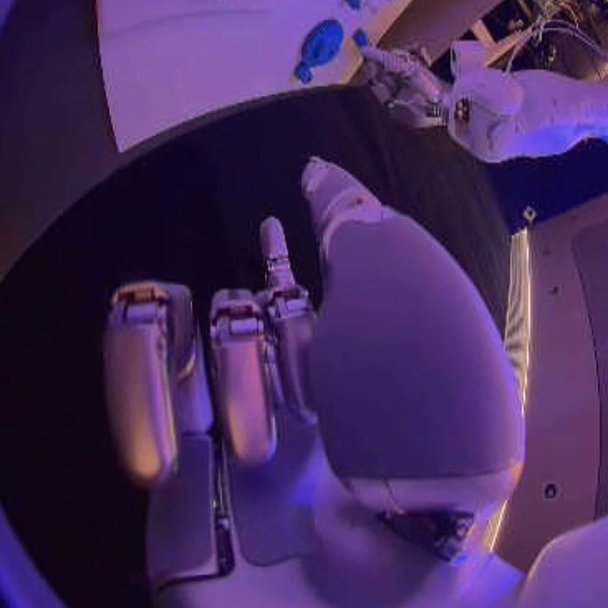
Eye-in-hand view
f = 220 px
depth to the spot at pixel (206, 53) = 136 millimetres
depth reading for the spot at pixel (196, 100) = 177 millimetres
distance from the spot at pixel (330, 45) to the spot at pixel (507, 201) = 2762 millimetres
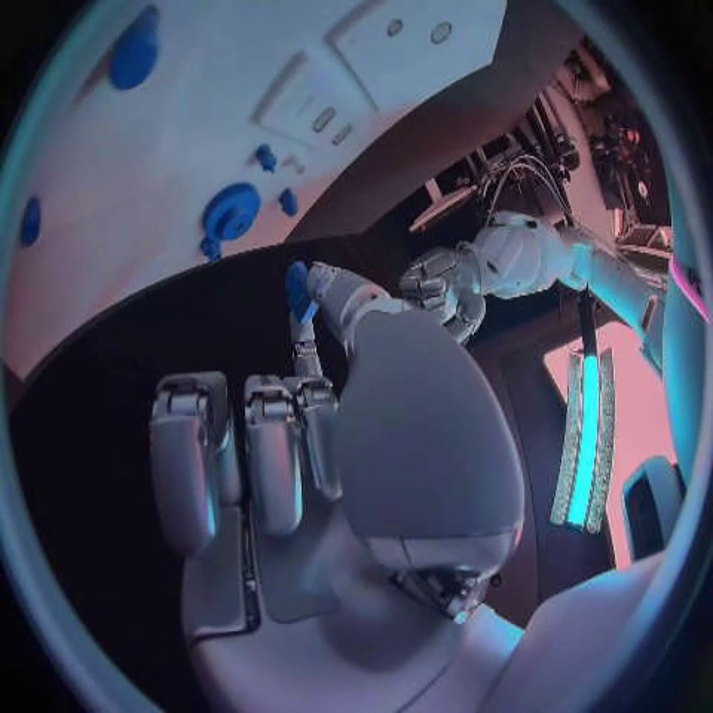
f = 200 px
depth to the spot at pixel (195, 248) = 163 millimetres
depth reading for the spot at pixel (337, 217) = 392 millimetres
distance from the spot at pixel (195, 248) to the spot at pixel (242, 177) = 83 millimetres
